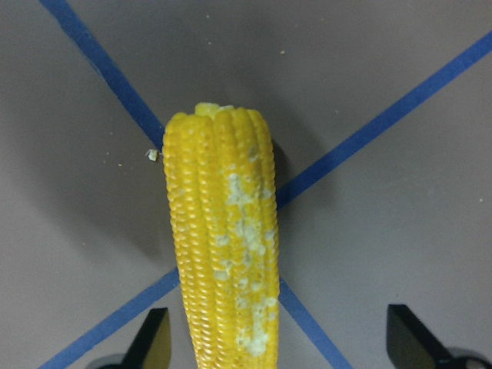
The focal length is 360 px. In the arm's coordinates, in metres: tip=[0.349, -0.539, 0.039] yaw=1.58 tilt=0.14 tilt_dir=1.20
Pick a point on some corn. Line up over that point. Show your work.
Corn: pixel (223, 245)
Going straight down, the gripper lands at: (271, 302)
Offset right in the picture ~ -0.022 m
Offset up in the picture ~ 0.032 m
Picture right, in the arm's axes = (cos(yaw), sin(yaw)) = (cos(1.58), sin(1.58)) = (-0.009, 1.000)
Picture up, in the arm's axes = (-sin(yaw), cos(yaw)) = (-1.000, -0.009)
Move = offset right * picture right + offset up * picture up = -0.022 * (-0.009, 1.000) + 0.032 * (-1.000, -0.009) = (-0.032, -0.022) m
Goal = tip + move = (0.349, -0.539) + (-0.032, -0.022) = (0.317, -0.561) m
Distance to move = sqrt((-0.032)**2 + (-0.022)**2) = 0.039 m
Lined up before moving (within 0.02 m)? 0.039 >= 0.02, so no
